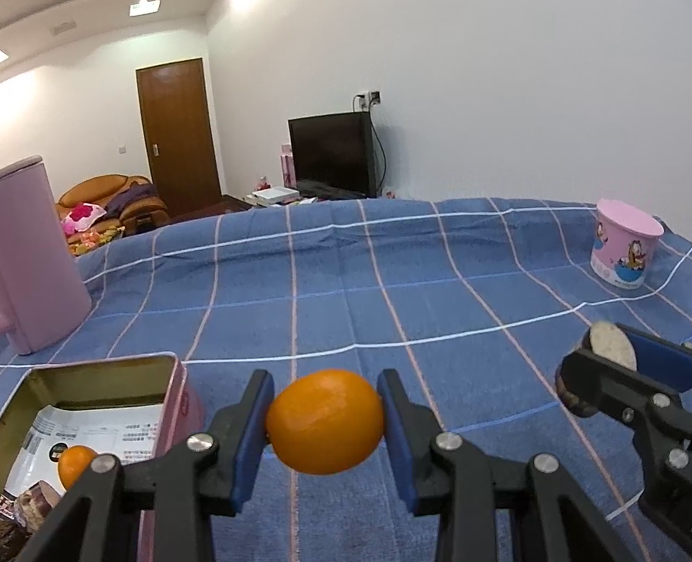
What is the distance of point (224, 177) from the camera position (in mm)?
4092

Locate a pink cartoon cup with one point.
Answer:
(625, 252)

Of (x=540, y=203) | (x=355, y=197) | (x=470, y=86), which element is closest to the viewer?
(x=540, y=203)

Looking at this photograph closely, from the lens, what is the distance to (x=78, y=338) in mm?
277

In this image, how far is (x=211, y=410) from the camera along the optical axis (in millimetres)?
199

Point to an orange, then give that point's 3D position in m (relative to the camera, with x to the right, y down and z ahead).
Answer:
(324, 421), at (-0.006, 0.041, 0.091)

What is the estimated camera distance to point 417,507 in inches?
2.51

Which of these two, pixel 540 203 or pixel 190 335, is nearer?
pixel 190 335

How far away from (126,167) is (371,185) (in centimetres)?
333.8

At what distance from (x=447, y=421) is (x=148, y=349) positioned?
0.832 feet

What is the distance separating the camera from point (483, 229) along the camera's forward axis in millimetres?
381

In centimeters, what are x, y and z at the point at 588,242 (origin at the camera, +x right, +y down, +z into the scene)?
(34.4, -5.7, 37.8)

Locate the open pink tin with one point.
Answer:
[171, 374]

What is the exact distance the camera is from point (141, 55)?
281.8 centimetres

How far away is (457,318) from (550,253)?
0.205 m

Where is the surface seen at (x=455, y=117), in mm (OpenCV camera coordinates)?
(460, -674, 1204)

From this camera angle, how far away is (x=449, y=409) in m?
0.194

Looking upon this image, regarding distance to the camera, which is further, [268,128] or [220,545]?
[268,128]

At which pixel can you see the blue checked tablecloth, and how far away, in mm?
[389,304], 311 mm

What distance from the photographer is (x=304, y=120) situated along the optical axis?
182.2 centimetres

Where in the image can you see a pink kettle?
(21,260)

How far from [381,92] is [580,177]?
1046 millimetres
